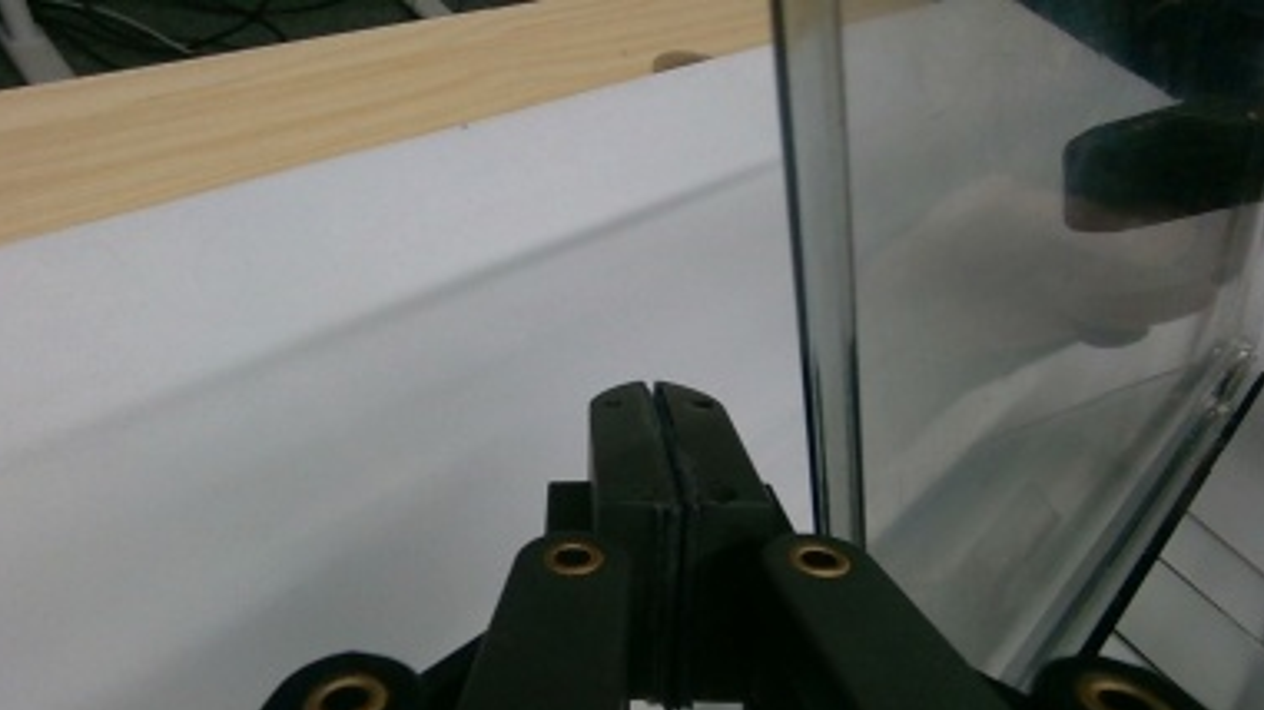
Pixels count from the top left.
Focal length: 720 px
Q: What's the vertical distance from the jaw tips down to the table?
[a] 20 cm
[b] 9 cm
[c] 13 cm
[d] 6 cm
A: d
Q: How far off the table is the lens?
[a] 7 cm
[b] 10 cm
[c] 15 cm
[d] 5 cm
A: c
